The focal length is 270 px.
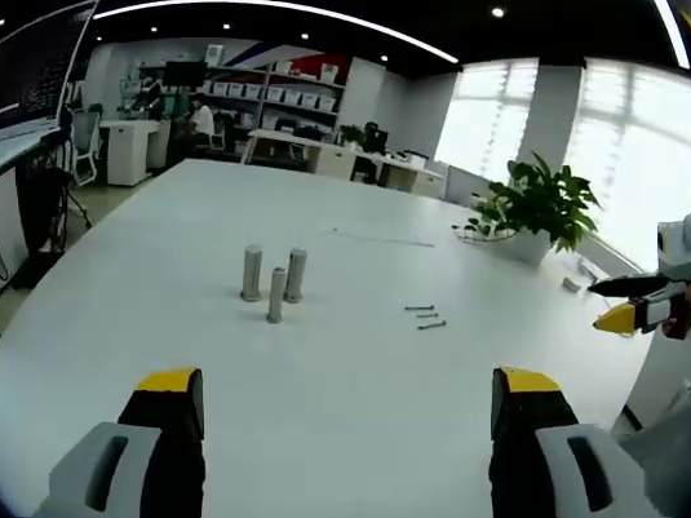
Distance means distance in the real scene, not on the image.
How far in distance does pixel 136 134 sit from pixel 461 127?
4.424 metres

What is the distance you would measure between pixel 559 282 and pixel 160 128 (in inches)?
169.49

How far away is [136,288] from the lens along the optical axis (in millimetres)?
259

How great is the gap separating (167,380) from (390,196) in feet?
3.475

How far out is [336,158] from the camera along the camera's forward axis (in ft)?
9.522

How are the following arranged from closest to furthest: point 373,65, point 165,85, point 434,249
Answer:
point 434,249 → point 165,85 → point 373,65

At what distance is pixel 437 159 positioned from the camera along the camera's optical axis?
411.1cm

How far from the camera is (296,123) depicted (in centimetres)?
480.9

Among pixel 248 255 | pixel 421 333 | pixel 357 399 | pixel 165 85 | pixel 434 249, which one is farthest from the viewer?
pixel 165 85

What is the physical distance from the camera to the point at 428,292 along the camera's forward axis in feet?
1.437

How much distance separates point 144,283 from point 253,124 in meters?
5.311

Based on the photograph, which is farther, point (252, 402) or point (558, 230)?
point (558, 230)

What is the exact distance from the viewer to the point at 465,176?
165.3 centimetres

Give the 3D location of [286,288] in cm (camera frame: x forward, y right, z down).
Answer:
(32.8, -7.3, 3.7)

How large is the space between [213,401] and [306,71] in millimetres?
5827

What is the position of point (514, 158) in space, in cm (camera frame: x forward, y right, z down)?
(261.1, 199.5, -117.2)

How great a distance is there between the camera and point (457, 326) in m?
0.370

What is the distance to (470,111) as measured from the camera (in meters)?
3.329

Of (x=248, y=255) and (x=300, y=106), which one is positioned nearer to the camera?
(x=248, y=255)

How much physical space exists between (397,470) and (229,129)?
473.1cm

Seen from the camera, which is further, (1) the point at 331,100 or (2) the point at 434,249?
(1) the point at 331,100

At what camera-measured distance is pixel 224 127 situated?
377.9 centimetres

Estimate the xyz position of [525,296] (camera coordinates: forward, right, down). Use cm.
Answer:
(52.9, 41.4, 8.8)
